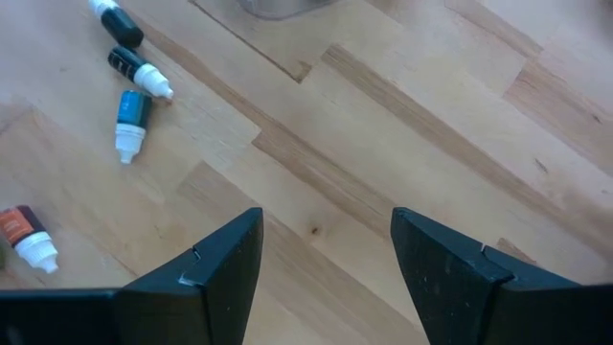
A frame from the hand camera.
In this image, is the white cap seen at 34,248 less than 47 centimetres from the tips of the fingers? Format: JSON
Answer:
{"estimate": true}
For alignment with the dark bottle seen at 120,25, how should the TCP move across and up or down in its own frame, in centimetres? Format: JSON Positive means right and down.
Answer:
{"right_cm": -14, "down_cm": -8}
Distance the end effector must still advance to come level with the dark bottle seen at 120,25, in centimetres? Format: JSON
Answer:
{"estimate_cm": 14}
Tell me whether the jaws would still fall short of the blue-labelled bottle seen at 135,104 once pushed 5 centimetres along their axis. Format: JSON
Answer:
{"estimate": true}
To center the gripper on the blue-labelled bottle seen at 135,104, go left or right? Format: JSON
Answer:
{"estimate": "left"}
